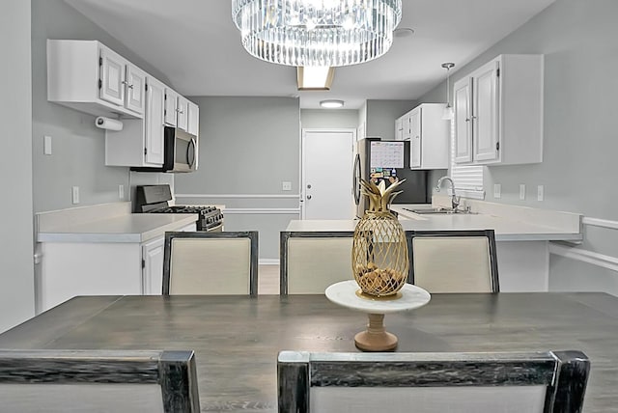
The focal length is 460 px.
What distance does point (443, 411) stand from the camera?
583 mm

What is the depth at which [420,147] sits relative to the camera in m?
5.16

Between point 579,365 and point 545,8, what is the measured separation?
319cm

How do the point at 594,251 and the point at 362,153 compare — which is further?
the point at 362,153

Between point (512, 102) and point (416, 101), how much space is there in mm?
3340

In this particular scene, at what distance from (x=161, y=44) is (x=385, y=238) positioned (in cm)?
340

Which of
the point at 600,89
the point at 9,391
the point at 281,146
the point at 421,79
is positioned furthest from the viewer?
the point at 281,146

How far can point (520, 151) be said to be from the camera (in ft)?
10.3

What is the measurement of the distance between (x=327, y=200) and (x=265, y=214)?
1.47 metres

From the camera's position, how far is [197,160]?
5723mm

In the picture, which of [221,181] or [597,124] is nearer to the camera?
[597,124]

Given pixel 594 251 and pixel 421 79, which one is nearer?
pixel 594 251

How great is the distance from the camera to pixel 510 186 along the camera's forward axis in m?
3.65

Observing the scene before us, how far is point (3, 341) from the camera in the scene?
1248 millimetres

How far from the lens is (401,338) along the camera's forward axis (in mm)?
1290

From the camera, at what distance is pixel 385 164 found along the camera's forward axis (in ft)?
18.6

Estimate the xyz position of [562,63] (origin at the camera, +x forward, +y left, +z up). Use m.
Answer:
(2.89, -1.61, 0.91)

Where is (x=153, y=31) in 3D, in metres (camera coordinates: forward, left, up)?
(3.61, 1.23, 1.39)

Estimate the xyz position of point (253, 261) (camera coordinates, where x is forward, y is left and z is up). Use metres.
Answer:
(1.95, 0.24, -0.23)

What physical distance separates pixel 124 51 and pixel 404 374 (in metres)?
4.26

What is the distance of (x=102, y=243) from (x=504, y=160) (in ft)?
8.81

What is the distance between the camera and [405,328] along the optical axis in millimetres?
1376

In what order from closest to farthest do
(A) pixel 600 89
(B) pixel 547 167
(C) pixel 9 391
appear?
(C) pixel 9 391
(A) pixel 600 89
(B) pixel 547 167
